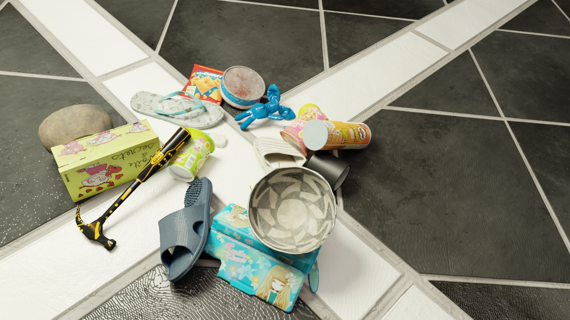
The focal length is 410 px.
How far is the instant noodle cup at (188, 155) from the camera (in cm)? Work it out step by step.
Edge pixels: (203, 131), (179, 180)
Real span ≈ 13.4 cm
Span in the image = √((203 - 179)² + (180 - 131)²) = 55 px
Distance from the camera = focal length · real span / span in the image = 410 · 13.4 / 55 = 99.9 cm
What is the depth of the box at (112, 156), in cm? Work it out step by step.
Edge pixels: (60, 175), (159, 141)
Real span ≈ 24.5 cm
Span in the image = √((159 - 60)² + (175 - 141)²) = 105 px
Distance from the camera = focal length · real span / span in the image = 410 · 24.5 / 105 = 95.7 cm
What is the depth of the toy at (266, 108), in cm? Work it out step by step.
Edge pixels: (234, 119), (279, 90)
Real span ≈ 15.0 cm
Span in the image = √((279 - 234)² + (119 - 90)²) = 54 px
Distance from the camera = focal length · real span / span in the image = 410 · 15.0 / 54 = 113.9 cm
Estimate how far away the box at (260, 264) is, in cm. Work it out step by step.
Edge pixels: (210, 228), (317, 289)
Real span ≈ 25.7 cm
Span in the image = √((317 - 210)² + (289 - 228)²) = 123 px
Distance from the camera = focal length · real span / span in the image = 410 · 25.7 / 123 = 85.7 cm
